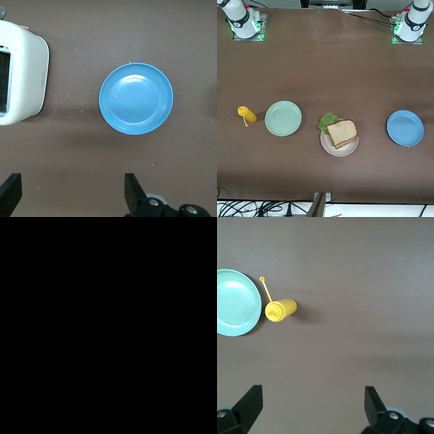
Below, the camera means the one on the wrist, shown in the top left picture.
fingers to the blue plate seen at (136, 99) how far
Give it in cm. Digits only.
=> 37.9
